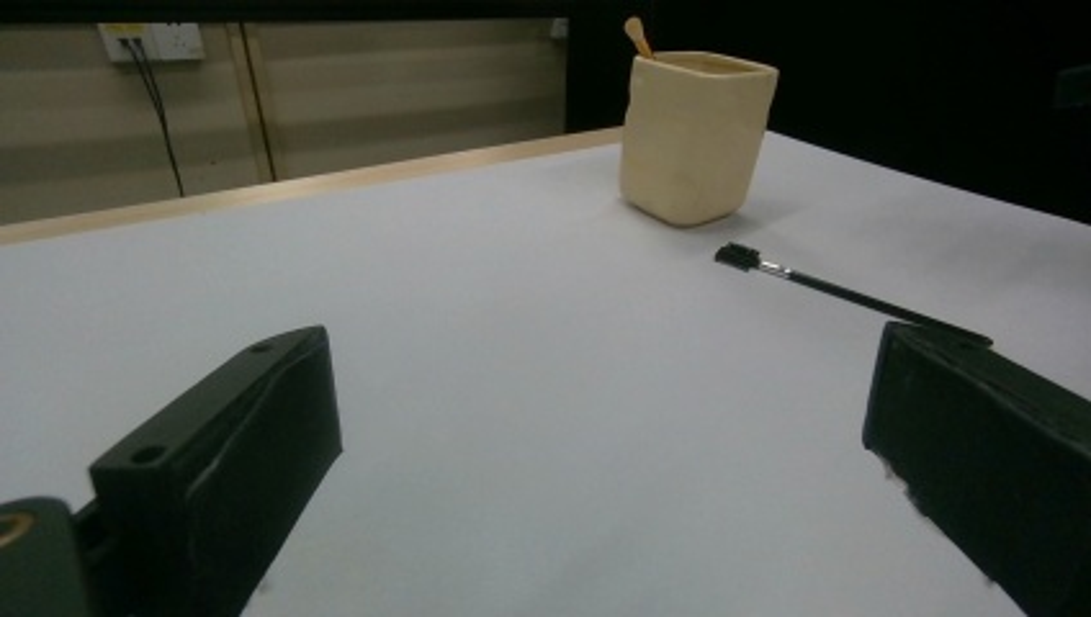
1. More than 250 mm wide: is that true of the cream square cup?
no
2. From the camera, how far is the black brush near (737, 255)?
approx. 380 mm
